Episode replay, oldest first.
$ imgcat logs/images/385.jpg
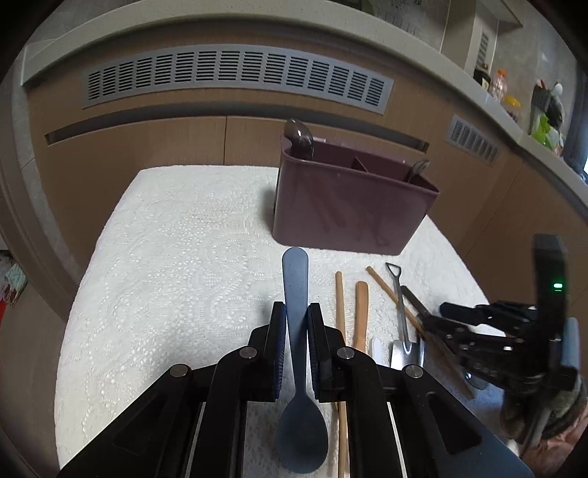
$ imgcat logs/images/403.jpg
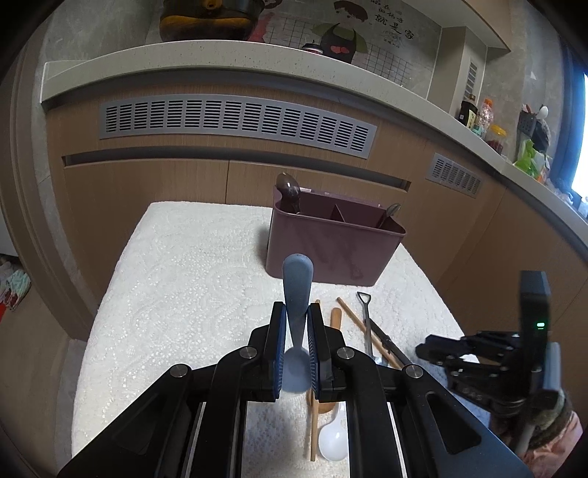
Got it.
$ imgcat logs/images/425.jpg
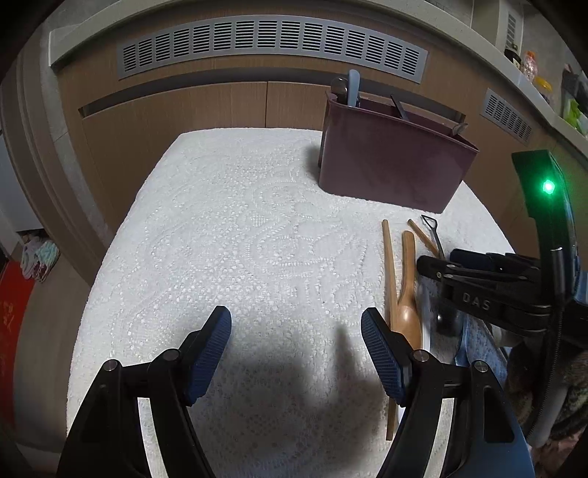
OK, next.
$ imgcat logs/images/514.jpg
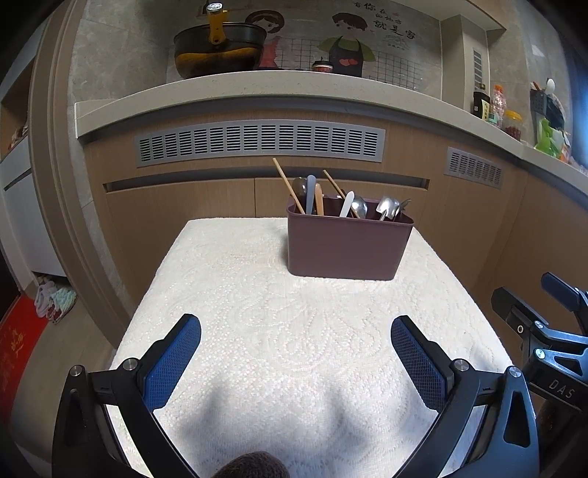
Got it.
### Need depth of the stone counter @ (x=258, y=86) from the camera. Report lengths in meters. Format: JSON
{"result_m": 0.355}

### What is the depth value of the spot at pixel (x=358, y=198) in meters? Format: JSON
{"result_m": 0.343}

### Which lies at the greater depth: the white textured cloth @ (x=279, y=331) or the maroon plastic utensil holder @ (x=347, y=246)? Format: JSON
{"result": "maroon plastic utensil holder"}

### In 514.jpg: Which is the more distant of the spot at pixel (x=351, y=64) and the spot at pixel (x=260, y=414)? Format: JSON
{"result": "spot at pixel (x=351, y=64)"}

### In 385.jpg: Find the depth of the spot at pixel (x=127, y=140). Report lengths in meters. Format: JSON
{"result_m": 0.299}

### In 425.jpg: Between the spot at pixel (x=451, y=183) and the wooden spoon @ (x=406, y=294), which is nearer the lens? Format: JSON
{"result": "wooden spoon @ (x=406, y=294)"}

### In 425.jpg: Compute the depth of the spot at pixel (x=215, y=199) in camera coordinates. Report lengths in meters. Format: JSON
{"result_m": 0.230}

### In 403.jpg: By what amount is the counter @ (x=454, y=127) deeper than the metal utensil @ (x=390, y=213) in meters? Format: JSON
{"result_m": 0.067}

